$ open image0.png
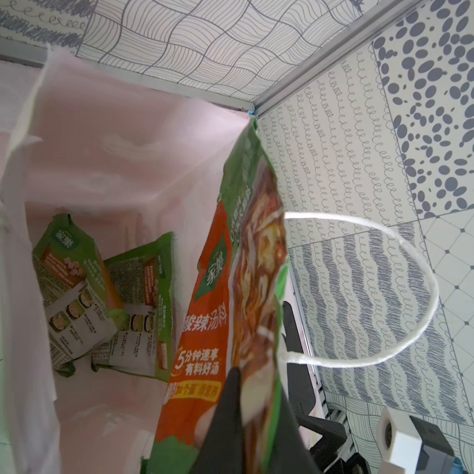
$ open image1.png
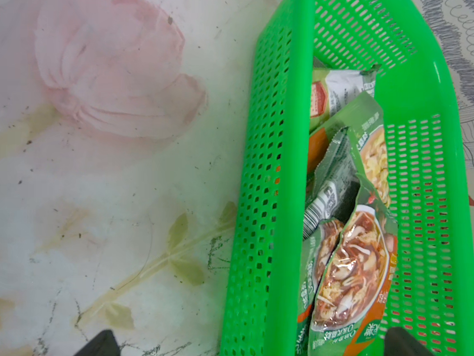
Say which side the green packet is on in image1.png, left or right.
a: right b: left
a: right
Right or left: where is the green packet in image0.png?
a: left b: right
a: left
